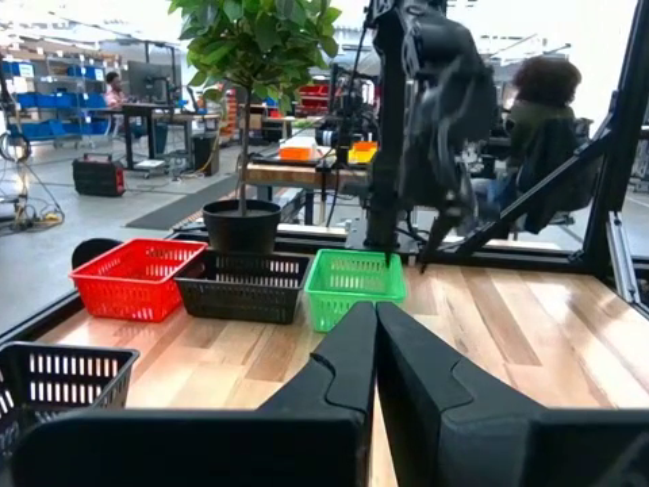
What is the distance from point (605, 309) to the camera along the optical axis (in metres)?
0.624

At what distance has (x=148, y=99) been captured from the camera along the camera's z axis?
4897mm

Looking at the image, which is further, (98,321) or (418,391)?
(98,321)

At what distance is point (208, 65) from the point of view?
22.43 inches

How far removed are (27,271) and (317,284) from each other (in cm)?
284.5

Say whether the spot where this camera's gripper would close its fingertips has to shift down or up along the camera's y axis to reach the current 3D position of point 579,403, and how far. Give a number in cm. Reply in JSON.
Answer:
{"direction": "down", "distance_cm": 13.6}

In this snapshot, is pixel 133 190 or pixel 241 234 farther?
pixel 133 190

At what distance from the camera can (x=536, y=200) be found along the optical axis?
75.0 cm

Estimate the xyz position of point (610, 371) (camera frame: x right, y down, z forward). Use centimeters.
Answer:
(31.7, 14.2, 46.8)

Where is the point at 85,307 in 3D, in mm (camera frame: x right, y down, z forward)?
(-292, 79, 543)

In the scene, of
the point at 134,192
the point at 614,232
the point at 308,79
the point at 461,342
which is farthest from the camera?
the point at 134,192

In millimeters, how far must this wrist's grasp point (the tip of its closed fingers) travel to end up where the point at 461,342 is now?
449

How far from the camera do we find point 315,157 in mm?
2020

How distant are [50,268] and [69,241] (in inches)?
21.60

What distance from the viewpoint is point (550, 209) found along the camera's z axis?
77.3 centimetres

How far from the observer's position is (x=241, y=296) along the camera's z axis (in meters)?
0.537

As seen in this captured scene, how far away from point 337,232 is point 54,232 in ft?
11.168

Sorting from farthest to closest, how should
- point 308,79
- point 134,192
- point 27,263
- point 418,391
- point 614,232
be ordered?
1. point 134,192
2. point 27,263
3. point 614,232
4. point 308,79
5. point 418,391

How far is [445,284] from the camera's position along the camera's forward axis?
696 mm

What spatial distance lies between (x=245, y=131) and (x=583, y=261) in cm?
62.0

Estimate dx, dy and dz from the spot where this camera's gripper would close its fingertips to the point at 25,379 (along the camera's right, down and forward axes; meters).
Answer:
(-0.254, 0.089, 0.247)

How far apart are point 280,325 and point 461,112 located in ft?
1.057

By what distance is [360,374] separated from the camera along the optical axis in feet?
0.220

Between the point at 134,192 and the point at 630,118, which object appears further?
the point at 134,192

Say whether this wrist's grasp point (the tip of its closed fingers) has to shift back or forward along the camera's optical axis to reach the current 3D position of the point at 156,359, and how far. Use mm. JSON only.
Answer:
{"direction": "forward", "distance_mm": 358}

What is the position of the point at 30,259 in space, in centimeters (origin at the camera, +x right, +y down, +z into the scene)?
(-196.0, 10.5, 297.2)

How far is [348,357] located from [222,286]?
0.478 m
